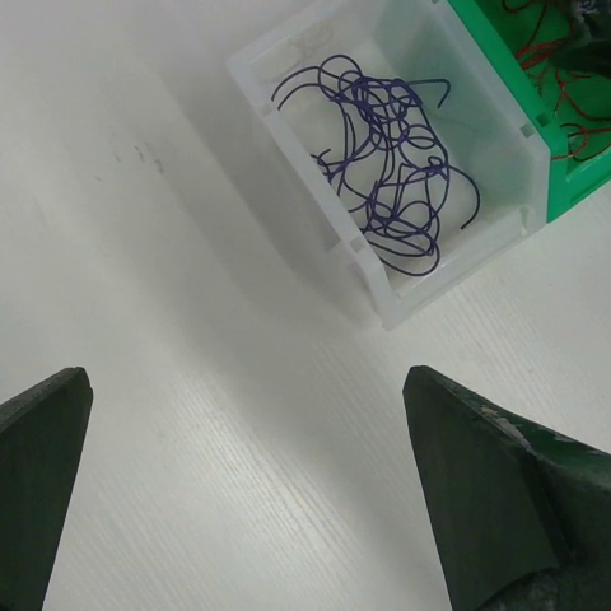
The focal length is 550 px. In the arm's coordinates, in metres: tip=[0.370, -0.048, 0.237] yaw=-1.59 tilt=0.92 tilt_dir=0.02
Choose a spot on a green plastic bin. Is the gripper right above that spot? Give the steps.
Green plastic bin: pixel (606, 94)
Going straight down, the gripper lands at: (266, 346)
Offset right in the image ≈ 0.231 m
Offset up in the image ≈ 0.168 m
Image right, in the arm's axes = (cos(yaw), sin(yaw)) = (cos(-1.59), sin(-1.59)) = (-0.019, -1.000)
Image up, in the arm's axes = (-sin(yaw), cos(yaw)) = (1.000, -0.019)
Move = offset right × image right + offset up × image up = 0.231 × (-0.019, -1.000) + 0.168 × (1.000, -0.019) = (0.164, -0.234) m
Goal = tip + move = (0.370, -0.048) + (0.164, -0.234) = (0.534, -0.282) m
Length of the move = √(0.164² + (-0.234)²) = 0.286 m
Lined up (within 0.02 m)? 0.286 ≥ 0.02, so no
